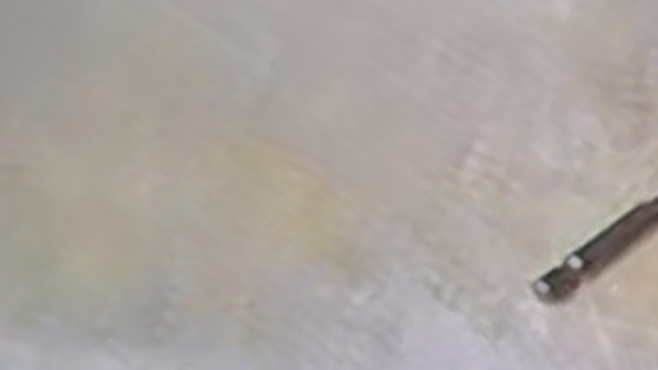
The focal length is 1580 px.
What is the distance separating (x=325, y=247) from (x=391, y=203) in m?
0.021

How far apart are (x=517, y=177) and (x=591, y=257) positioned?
3.1cm

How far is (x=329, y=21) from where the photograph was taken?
0.442 metres

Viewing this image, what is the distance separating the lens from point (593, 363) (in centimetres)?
37.3

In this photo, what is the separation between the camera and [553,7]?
0.445 meters

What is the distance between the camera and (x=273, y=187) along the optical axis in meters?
0.404

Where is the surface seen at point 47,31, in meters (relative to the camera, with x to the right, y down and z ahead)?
(-0.078, -0.043, 0.443)

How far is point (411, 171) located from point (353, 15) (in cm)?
5.9

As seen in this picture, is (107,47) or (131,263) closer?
(131,263)

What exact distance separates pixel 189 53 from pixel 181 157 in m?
0.037

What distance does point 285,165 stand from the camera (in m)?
0.409

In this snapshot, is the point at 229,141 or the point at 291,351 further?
the point at 229,141

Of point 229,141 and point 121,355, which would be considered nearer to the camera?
point 121,355

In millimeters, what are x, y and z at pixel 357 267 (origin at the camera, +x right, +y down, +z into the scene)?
(7, 20, 391)

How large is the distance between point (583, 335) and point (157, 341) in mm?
102

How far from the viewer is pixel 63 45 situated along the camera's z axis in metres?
0.440

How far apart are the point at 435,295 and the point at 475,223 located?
23 mm

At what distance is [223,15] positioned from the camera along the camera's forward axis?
1.463ft

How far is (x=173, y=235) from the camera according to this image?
1.301 ft

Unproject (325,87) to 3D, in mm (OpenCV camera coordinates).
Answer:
(-1, -26, 425)

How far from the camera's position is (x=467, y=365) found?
374mm
